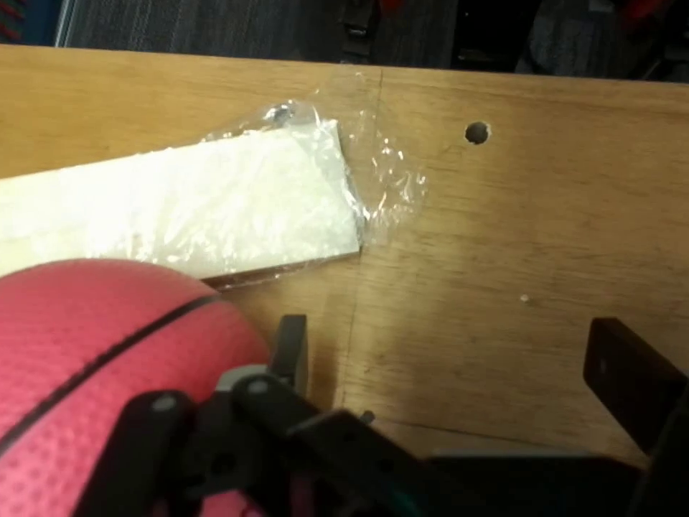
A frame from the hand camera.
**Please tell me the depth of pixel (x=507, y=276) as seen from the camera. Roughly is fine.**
20 centimeters.

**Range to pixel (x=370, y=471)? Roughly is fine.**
8 centimeters.

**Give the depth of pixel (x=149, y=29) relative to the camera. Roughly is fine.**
122 centimeters.

